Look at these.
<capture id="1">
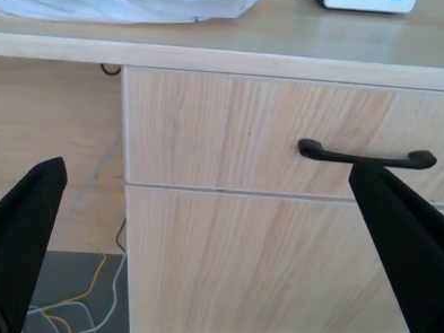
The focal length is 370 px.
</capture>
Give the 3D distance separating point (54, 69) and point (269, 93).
66 cm
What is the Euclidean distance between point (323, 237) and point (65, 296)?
95 cm
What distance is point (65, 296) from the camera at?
110 cm
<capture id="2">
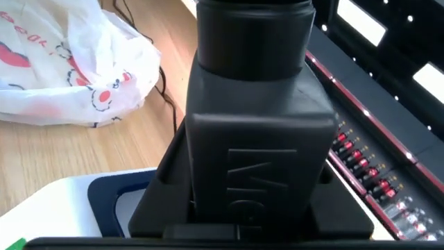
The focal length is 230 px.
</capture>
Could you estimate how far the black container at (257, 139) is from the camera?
6 cm
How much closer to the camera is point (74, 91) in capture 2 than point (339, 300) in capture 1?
36 cm
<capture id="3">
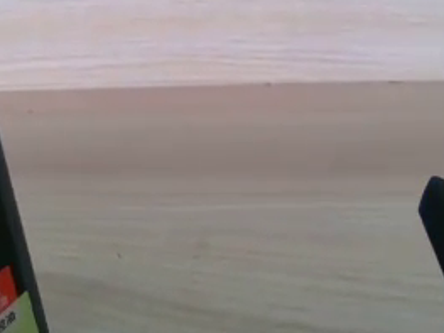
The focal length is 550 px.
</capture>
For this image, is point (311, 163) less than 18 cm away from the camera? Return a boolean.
false
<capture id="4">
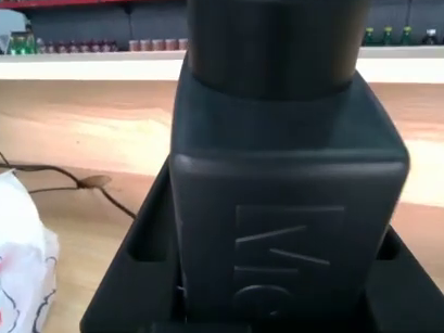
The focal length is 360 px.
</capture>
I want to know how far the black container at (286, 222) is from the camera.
6 cm
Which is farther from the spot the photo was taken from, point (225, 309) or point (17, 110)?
point (17, 110)
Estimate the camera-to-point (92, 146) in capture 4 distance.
53 cm
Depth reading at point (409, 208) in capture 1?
11 cm
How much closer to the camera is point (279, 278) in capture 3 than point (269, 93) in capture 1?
9 cm
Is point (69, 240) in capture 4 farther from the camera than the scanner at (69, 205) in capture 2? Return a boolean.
true
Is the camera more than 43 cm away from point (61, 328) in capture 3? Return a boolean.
false
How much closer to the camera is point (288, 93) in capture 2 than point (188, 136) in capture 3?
28 cm
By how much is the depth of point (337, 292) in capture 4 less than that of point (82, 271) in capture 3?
16 cm
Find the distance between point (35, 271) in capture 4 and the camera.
27 cm
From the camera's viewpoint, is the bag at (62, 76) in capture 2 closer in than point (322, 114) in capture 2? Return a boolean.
false
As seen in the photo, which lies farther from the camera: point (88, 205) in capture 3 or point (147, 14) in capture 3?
point (147, 14) in capture 3
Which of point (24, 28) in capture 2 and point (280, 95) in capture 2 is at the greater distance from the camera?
point (24, 28) in capture 2
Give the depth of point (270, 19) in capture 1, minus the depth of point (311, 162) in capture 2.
29 cm
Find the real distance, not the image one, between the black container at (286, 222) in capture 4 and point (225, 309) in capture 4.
3 cm
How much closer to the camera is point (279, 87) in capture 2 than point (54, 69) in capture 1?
73 cm
